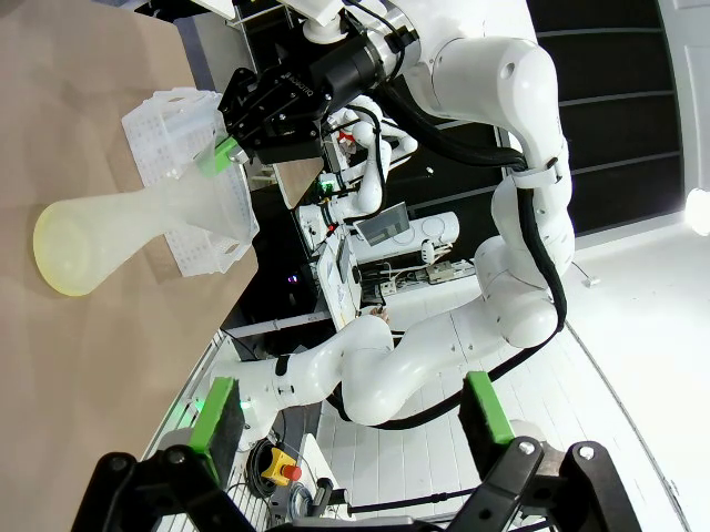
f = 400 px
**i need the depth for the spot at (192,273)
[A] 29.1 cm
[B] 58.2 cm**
B

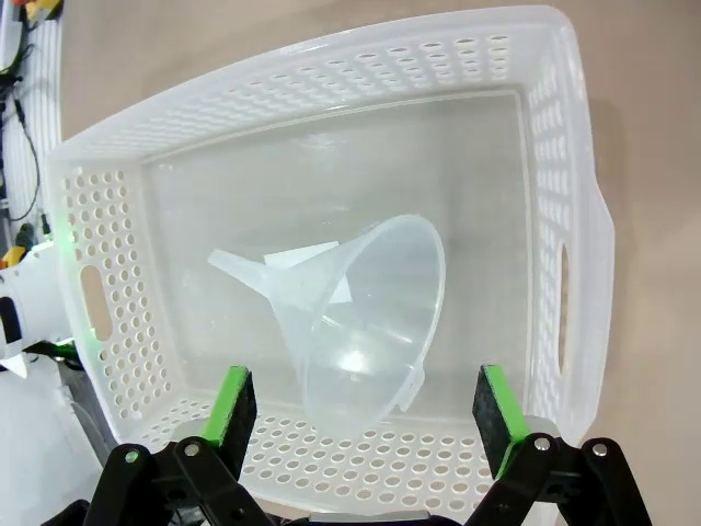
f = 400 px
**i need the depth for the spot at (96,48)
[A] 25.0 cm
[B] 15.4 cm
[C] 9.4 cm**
A

